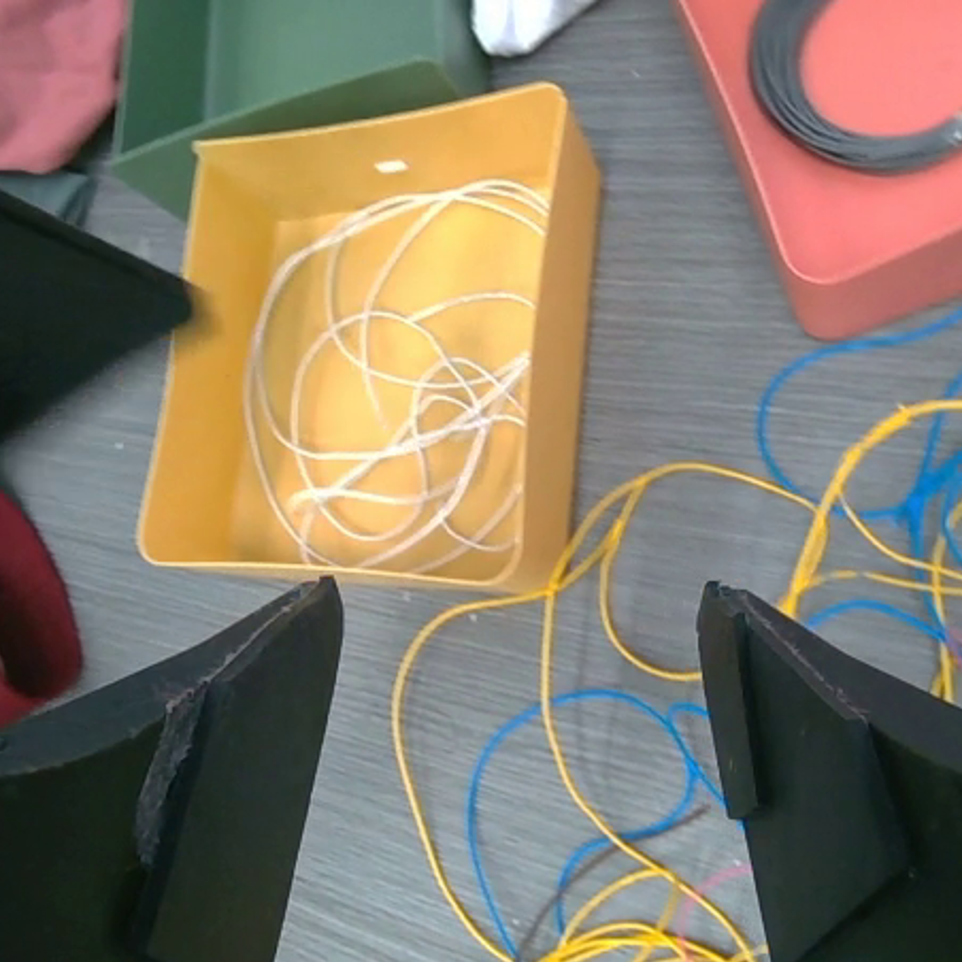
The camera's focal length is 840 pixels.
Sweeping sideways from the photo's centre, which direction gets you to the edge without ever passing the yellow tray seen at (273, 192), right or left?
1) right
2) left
1)
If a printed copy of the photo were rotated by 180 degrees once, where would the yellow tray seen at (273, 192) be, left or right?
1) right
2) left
1)
